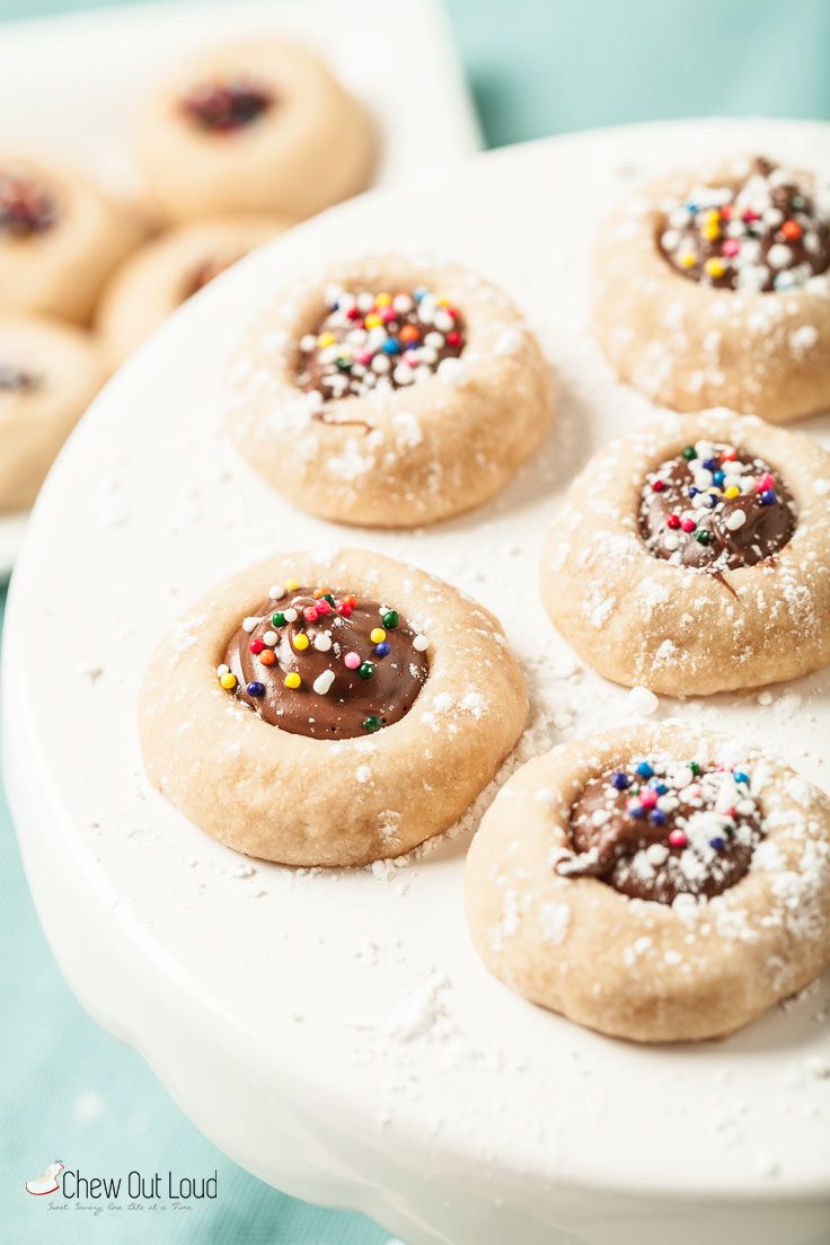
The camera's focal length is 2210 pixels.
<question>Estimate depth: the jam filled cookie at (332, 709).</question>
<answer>10.8 inches</answer>
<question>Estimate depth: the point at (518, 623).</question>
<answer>11.6 inches</answer>
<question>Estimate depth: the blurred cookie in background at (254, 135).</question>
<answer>18.1 inches</answer>
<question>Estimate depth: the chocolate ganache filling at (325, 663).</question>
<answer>10.8 inches</answer>
